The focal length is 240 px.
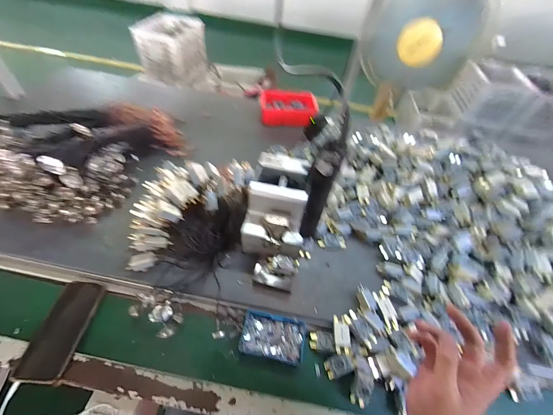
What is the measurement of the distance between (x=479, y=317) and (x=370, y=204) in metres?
0.30

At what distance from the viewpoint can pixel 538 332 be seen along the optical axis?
475mm

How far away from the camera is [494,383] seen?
25.5 cm

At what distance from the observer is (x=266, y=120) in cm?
86.9

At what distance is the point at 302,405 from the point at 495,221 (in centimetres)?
56.1

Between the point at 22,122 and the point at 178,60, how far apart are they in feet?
5.13

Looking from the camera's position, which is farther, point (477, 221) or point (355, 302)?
point (477, 221)

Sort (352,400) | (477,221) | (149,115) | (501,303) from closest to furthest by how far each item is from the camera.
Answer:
(352,400)
(501,303)
(477,221)
(149,115)

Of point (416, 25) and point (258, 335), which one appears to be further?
point (416, 25)

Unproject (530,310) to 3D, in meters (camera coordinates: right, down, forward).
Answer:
(0.517, 0.210, 0.497)

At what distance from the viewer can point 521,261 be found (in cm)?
51.0

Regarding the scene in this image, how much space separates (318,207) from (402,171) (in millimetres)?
340

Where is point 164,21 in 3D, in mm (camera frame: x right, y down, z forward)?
(-930, -1546, 2035)

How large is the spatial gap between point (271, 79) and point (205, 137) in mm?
1531

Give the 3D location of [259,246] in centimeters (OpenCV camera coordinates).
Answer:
(-3.5, 8.0, 50.3)

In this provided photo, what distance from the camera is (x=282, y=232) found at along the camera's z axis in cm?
48.4

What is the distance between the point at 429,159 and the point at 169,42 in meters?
2.02

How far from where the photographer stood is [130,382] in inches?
15.82

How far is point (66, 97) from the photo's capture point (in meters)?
1.01

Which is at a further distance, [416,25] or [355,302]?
[416,25]

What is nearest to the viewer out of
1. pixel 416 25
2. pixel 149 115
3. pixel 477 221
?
pixel 477 221

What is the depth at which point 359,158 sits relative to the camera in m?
0.67

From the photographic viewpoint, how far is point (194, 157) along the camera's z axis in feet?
2.35
